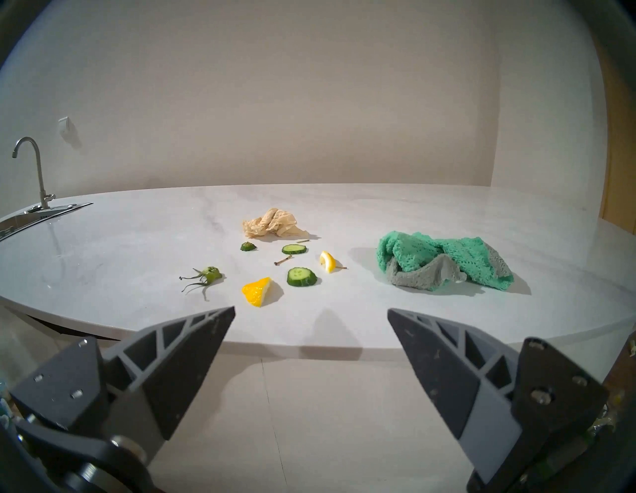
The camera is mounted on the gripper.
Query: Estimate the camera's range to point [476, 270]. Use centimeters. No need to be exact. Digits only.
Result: 21
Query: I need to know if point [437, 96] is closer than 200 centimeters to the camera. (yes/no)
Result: yes
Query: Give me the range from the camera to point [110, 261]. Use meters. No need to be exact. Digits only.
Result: 0.28
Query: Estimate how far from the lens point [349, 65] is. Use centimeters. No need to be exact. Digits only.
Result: 93
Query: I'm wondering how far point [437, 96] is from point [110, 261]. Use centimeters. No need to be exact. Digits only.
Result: 126
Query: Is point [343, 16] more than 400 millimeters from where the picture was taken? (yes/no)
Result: yes
